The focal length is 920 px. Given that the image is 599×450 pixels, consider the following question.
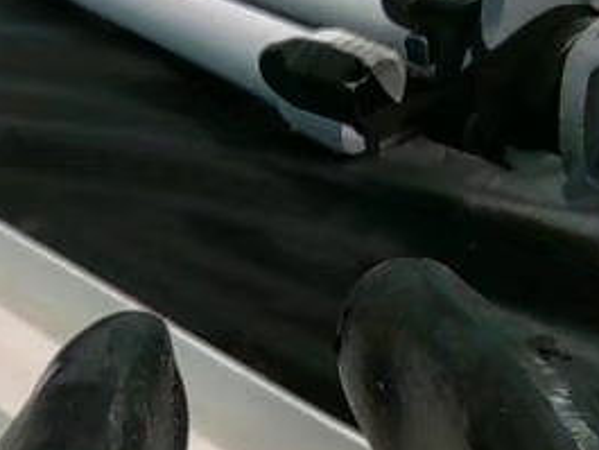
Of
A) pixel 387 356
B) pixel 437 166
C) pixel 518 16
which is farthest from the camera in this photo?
pixel 437 166

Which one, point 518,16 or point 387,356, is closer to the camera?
point 387,356

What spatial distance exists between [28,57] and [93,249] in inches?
5.60

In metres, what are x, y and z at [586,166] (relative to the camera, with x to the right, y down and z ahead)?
(0.086, -0.018, 0.292)

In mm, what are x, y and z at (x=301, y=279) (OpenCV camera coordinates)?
(0, 19, 313)

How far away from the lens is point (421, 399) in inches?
3.25

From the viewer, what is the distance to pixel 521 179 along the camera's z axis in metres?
0.371

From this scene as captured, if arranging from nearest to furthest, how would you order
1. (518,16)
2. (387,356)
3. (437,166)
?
(387,356)
(518,16)
(437,166)

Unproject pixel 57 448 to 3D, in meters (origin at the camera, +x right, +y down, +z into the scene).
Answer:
(-0.019, 0.017, 0.068)

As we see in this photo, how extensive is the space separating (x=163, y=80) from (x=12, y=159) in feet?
0.297

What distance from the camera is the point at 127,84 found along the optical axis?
15.70 inches

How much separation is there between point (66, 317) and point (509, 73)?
0.159 m

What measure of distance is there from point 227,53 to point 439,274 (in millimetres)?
310

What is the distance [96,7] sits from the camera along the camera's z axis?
445 mm

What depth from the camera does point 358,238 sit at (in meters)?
0.333

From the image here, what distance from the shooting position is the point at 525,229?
351 millimetres

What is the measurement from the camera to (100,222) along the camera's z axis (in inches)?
12.60

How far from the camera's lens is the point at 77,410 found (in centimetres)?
7.3

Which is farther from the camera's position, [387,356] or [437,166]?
[437,166]

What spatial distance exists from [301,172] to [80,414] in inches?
11.38

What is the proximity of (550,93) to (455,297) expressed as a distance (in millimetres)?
219

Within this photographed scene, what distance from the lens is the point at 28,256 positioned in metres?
0.263

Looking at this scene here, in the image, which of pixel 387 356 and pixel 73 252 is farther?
pixel 73 252
